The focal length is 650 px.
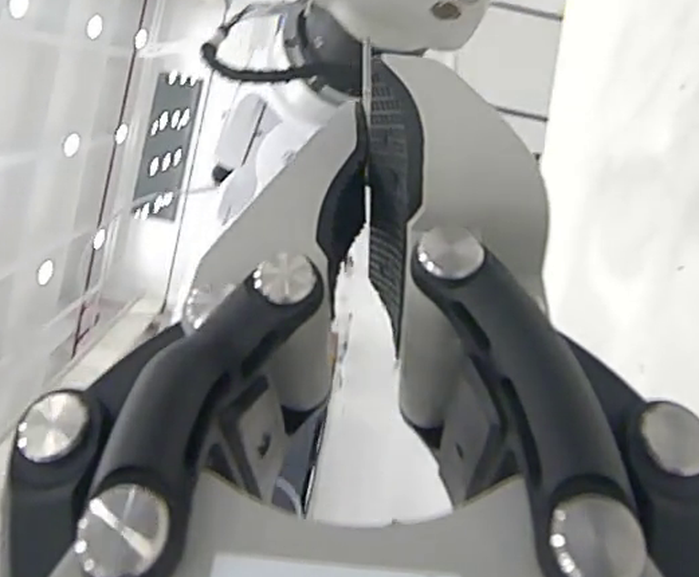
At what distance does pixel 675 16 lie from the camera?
0.343 m

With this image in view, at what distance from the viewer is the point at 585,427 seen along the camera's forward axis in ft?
0.239

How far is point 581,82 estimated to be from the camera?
46.7 centimetres

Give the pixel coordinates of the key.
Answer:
(360, 67)

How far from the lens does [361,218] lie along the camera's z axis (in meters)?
0.117

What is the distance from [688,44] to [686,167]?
67 mm

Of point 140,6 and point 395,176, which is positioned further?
point 140,6

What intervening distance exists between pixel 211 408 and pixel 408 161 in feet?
0.159

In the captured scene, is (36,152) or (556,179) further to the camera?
(36,152)

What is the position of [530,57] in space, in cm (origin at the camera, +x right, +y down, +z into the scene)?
(69.0, -84.8, 231.0)

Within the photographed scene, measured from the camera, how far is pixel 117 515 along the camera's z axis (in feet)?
0.216

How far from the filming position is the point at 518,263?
97 millimetres

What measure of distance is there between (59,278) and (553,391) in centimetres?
665.6

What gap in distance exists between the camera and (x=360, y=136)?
11.4 centimetres

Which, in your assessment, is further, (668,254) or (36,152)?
(36,152)

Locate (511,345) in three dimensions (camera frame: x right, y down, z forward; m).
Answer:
(0.019, 0.006, 0.080)

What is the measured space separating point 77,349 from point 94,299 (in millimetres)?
488

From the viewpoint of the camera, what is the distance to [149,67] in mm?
5925
